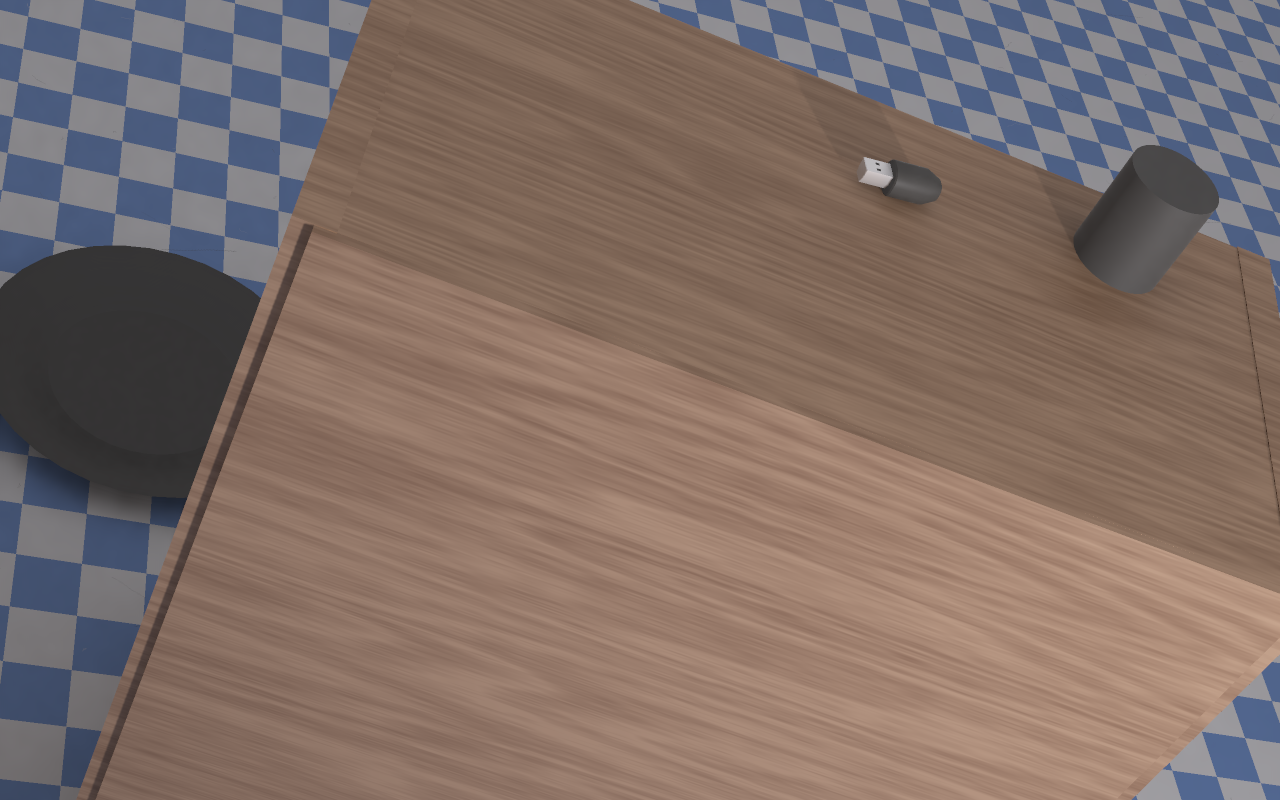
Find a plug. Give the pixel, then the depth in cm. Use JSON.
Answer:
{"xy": [901, 180], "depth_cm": 82.0}

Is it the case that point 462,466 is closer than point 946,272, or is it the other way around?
point 462,466

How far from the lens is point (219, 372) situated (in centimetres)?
144.5

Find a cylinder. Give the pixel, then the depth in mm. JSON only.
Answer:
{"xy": [1145, 219], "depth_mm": 825}

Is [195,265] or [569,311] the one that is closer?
[569,311]

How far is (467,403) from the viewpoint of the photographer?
2.412 ft

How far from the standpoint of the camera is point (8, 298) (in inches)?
55.07

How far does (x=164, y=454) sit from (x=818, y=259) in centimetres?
71.2

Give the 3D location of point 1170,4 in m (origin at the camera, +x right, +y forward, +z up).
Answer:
(0.606, 2.375, 0.452)

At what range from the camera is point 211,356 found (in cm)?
145.2

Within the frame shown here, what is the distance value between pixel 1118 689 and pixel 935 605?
84 mm

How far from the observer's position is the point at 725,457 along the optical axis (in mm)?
740

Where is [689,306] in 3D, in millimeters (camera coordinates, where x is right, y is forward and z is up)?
(18, 737, 33)

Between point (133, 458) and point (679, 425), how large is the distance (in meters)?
0.720

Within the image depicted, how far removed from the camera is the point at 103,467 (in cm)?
133.9

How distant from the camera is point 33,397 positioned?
4.464ft

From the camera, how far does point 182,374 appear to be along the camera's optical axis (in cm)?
143.1

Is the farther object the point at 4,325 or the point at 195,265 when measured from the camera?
the point at 195,265

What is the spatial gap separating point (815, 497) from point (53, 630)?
2.199 ft
